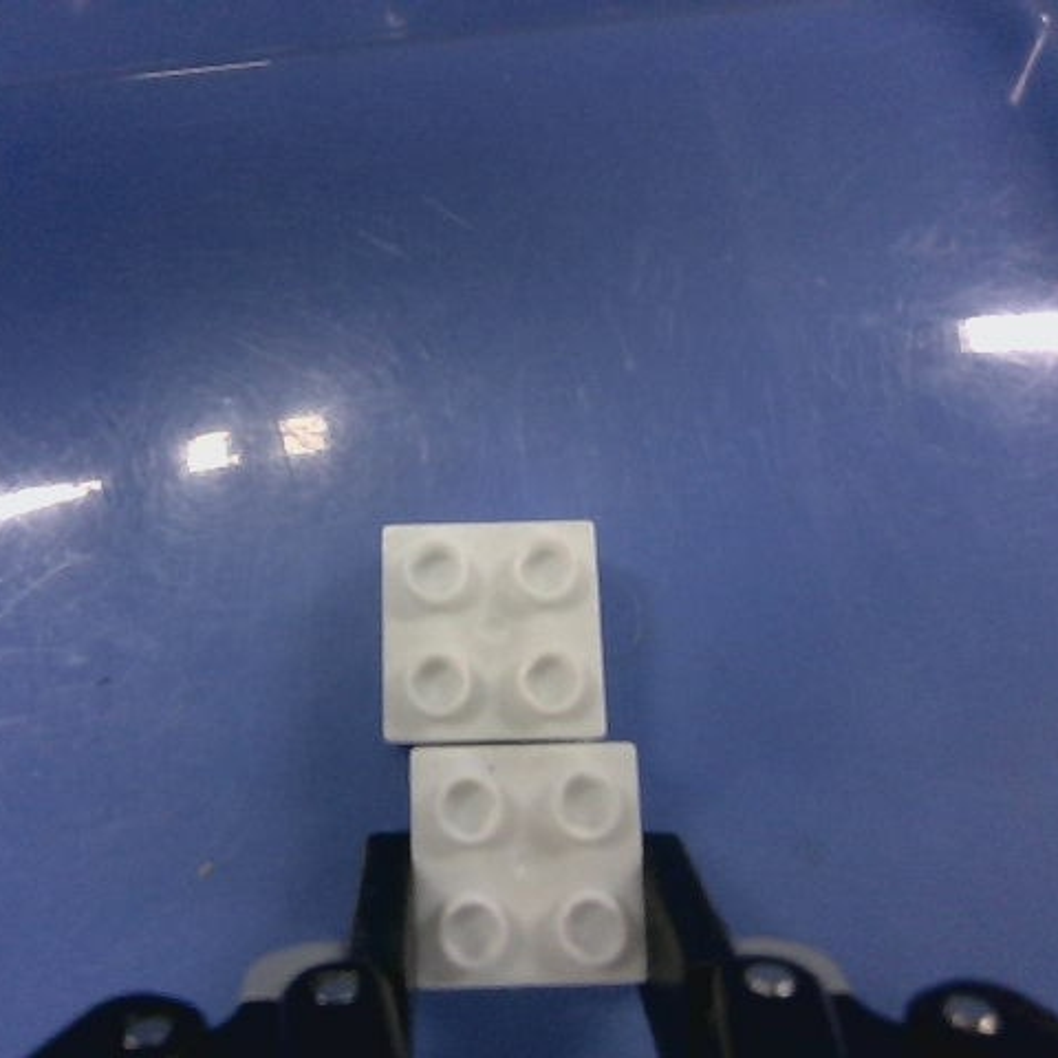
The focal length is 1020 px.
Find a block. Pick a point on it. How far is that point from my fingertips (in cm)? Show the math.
Where the fingertips would meet: pixel (525, 905), depth ≈ 16.0 cm
Block: pixel (527, 849), depth ≈ 14.0 cm
Ahead = object depth - fingertip depth = 14.0 - 16.0 = -2.0 cm
Right of the fingertips ≈ -0.1 cm
Down from the fingertips ≈ -1.5 cm
Total distance = √(ahead² + right² + down²) = √((-2.0)² + (-0.1)² + (-1.5)²) = 2.5 cm
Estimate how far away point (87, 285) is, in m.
0.184
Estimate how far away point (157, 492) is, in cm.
17.4
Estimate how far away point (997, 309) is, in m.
0.182
